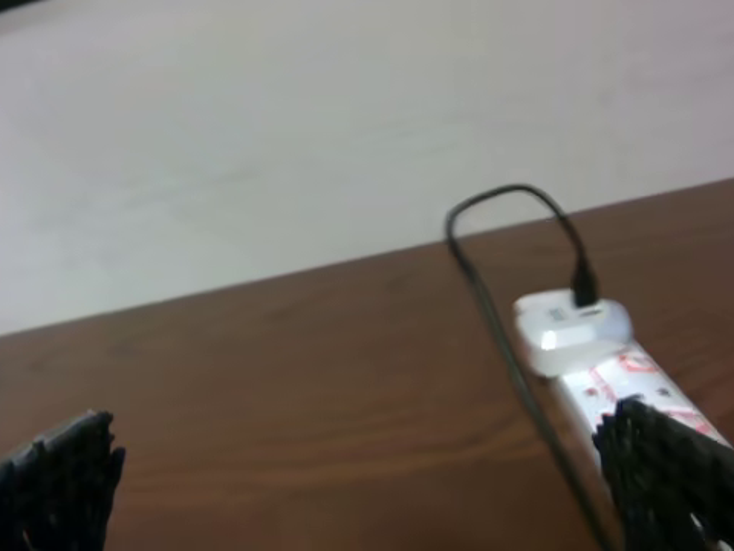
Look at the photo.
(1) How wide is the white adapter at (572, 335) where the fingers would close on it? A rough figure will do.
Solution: Around 69 millimeters
